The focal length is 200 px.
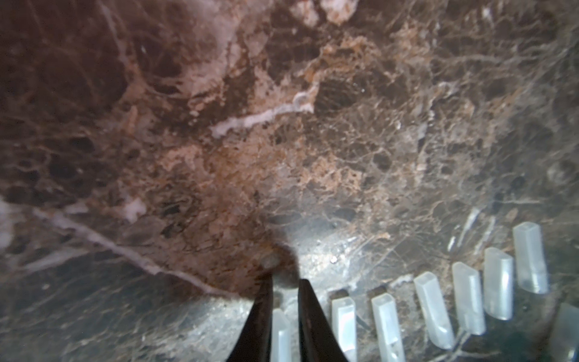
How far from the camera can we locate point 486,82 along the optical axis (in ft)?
0.336

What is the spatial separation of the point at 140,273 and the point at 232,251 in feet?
0.123

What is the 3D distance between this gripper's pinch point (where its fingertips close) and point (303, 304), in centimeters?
2.0

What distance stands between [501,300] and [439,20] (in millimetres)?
154

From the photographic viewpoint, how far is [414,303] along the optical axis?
0.397 feet

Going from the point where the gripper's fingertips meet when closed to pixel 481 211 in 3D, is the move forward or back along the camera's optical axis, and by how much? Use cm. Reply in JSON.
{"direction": "forward", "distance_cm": 2.4}

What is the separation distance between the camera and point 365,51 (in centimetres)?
8.6

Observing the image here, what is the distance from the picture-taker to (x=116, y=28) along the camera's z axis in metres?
0.067

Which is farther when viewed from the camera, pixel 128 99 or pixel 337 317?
pixel 337 317

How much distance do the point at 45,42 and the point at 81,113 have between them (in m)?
0.021

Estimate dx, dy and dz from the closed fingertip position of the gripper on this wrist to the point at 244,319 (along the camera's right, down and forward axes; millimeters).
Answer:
(-19, 14, 3)

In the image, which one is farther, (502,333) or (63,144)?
(502,333)

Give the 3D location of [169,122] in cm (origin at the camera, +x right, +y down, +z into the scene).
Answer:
(-4.2, -1.9, 7.5)

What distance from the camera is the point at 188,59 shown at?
7.3 cm

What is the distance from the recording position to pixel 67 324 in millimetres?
81

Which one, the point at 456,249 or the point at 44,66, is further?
the point at 456,249

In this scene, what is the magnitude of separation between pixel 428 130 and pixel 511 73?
0.179 feet

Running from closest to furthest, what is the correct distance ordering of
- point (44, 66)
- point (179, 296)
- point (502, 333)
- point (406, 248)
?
point (44, 66) → point (179, 296) → point (406, 248) → point (502, 333)

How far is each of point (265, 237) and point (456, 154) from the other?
0.107 m

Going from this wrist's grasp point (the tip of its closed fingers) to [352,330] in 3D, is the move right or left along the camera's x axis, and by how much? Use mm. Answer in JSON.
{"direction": "right", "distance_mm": 35}

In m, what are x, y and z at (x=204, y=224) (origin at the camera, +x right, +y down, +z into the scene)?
(-0.033, 0.019, 0.085)

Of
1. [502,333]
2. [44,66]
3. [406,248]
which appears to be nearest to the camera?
[44,66]

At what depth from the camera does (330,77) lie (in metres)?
0.085

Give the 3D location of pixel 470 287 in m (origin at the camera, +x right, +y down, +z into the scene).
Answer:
(0.106, 0.060, 0.115)

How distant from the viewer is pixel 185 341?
3.68 inches

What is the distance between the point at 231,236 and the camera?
8.9cm
